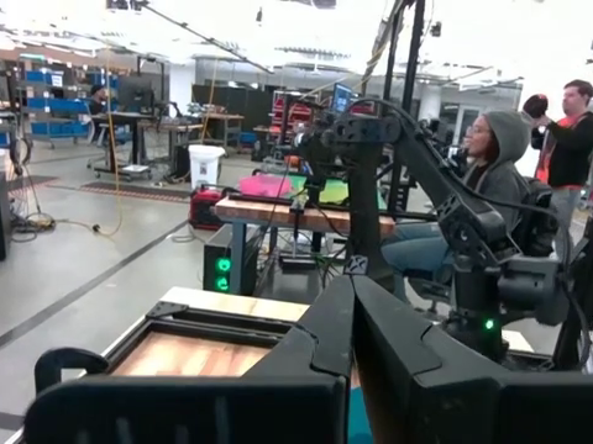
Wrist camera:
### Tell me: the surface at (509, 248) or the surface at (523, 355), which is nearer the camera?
the surface at (509, 248)

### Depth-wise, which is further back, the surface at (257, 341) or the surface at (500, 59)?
the surface at (500, 59)

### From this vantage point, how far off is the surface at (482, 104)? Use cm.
485.1 cm

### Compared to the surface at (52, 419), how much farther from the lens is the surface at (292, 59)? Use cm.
501.1 cm

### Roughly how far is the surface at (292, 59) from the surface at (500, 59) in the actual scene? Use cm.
251.2 cm

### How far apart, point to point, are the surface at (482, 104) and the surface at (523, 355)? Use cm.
487.0 cm

